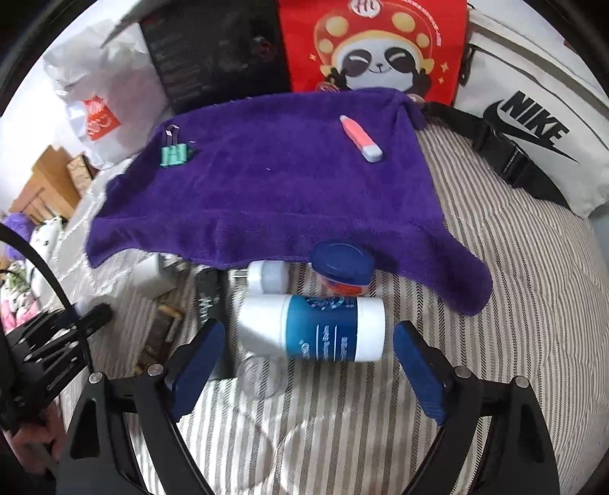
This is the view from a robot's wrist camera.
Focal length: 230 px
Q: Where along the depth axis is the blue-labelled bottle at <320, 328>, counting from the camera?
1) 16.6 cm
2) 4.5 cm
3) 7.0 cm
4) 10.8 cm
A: 4) 10.8 cm
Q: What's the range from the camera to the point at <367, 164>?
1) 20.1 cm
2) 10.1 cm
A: 1) 20.1 cm
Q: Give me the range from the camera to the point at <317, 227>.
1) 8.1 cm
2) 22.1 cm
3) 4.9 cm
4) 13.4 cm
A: 4) 13.4 cm
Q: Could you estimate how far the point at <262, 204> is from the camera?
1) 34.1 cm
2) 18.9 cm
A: 2) 18.9 cm
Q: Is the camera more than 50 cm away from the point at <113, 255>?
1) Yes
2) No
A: 2) No
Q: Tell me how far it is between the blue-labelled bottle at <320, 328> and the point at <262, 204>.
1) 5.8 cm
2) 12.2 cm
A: 2) 12.2 cm
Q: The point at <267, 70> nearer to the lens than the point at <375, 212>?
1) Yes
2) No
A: 2) No
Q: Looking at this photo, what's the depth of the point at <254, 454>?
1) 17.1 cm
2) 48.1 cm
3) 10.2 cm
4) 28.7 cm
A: 3) 10.2 cm
